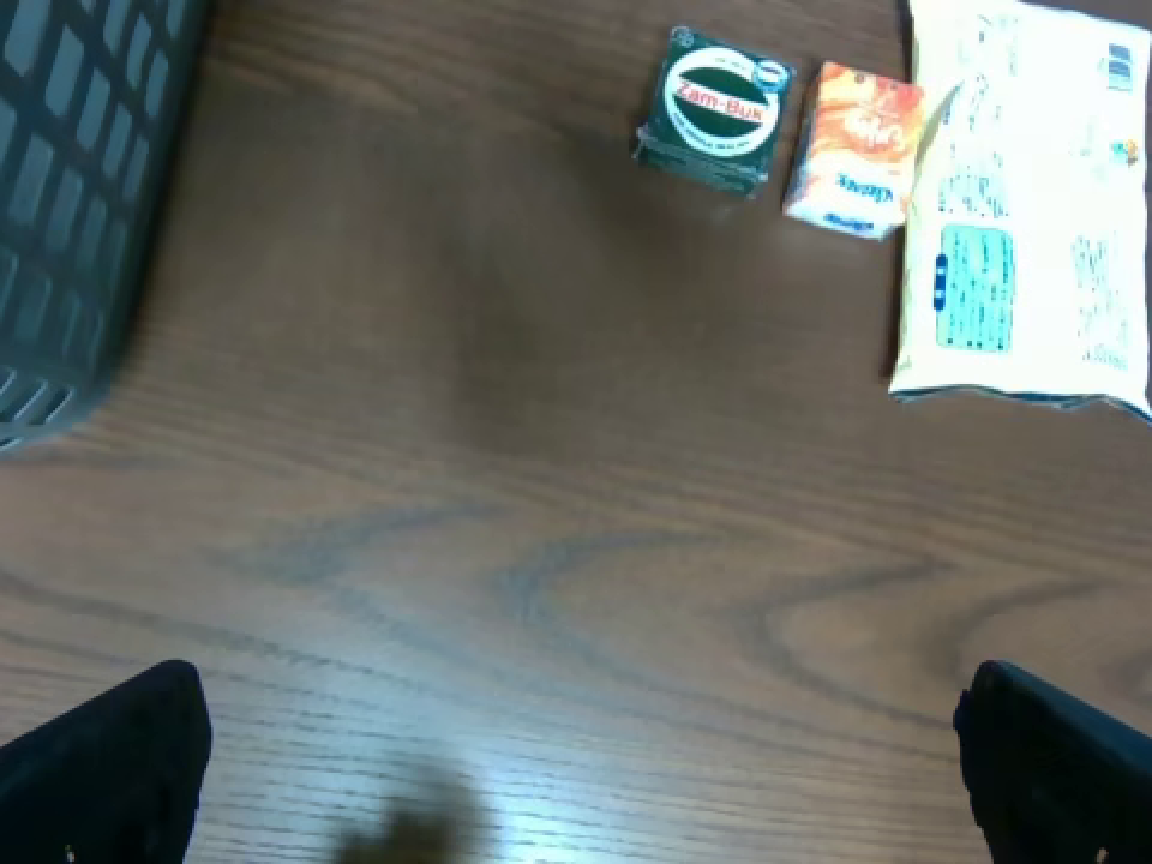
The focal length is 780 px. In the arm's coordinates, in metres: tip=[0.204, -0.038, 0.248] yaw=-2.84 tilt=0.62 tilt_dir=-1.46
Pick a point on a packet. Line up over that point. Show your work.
Packet: at (1028, 214)
Where the gripper would land: (496, 597)
Error right in the picture ≈ 0.243 m
Error up in the picture ≈ 0.178 m
Picture right, in the arm's axes = (cos(yaw), sin(yaw)) = (cos(-2.84), sin(-2.84)) = (-0.955, -0.297)
Picture up, in the arm's axes = (-sin(yaw), cos(yaw)) = (0.297, -0.955)
Move = error right × picture right + error up × picture up = 0.243 × (-0.955, -0.297) + 0.178 × (0.297, -0.955) = (-0.179, -0.242) m
Target = tip + move = (0.204, -0.038) + (-0.179, -0.242) = (0.025, -0.280) m
Distance to move = √((-0.179)² + (-0.242)²) = 0.301 m
Lined up before moving (within 0.02 m)? 0.301 ≥ 0.02, so no
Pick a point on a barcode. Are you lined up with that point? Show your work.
Barcode: at (1117, 63)
Where the gripper would land: (496, 597)
Error right in the picture ≈ 0.294 m
Error up in the picture ≈ 0.258 m
Picture right, in the arm's axes = (cos(yaw), sin(yaw)) = (cos(-2.84), sin(-2.84)) = (-0.955, -0.297)
Picture up, in the arm's axes = (-sin(yaw), cos(yaw)) = (0.297, -0.955)
Move = error right × picture right + error up × picture up = 0.294 × (-0.955, -0.297) + 0.258 × (0.297, -0.955) = (-0.204, -0.334) m
Target = tip + move = (0.204, -0.038) + (-0.204, -0.334) = (0.000, -0.372) m
Distance to move = √((-0.204)² + (-0.334)²) = 0.391 m
Lined up (within 0.02 m)? 0.391 ≥ 0.02, so no
